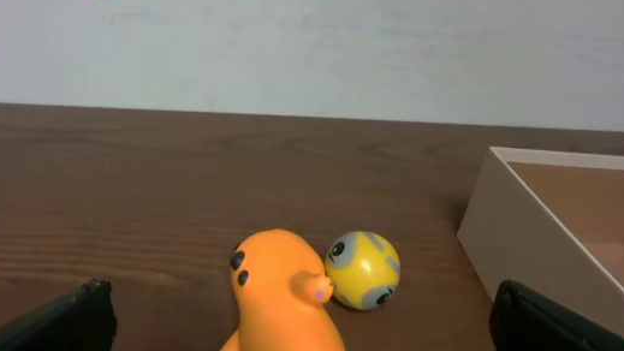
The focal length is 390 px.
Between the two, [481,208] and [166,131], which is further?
[166,131]

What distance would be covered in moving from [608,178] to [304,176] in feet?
1.00

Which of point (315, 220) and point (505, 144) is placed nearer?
point (315, 220)

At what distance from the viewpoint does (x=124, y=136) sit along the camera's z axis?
50.5 cm

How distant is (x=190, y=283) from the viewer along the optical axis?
0.31 metres

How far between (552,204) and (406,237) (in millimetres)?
148

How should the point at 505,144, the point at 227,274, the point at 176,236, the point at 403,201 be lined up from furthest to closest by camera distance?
the point at 505,144 > the point at 403,201 > the point at 176,236 > the point at 227,274

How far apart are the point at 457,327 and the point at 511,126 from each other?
48.6cm

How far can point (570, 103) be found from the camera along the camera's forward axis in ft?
2.21

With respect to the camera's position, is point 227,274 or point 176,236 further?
point 176,236

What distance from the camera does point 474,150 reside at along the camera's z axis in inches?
22.91

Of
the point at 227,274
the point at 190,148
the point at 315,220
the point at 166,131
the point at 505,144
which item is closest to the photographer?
the point at 227,274

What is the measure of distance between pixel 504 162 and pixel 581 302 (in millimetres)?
127

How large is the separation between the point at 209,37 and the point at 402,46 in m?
0.28

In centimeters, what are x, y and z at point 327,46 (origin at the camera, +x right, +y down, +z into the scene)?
(2.2, -18.9, 56.7)

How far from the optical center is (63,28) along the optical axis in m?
0.51

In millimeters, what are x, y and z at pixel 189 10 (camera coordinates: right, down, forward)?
(-167, -224, 516)

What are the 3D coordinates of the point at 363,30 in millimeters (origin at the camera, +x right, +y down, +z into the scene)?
(74, -209, 560)

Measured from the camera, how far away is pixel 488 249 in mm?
347

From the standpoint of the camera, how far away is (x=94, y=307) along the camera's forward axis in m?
0.09

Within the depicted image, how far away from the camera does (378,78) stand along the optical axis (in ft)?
1.98

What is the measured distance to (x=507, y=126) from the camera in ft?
2.24

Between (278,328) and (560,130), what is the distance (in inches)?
26.81
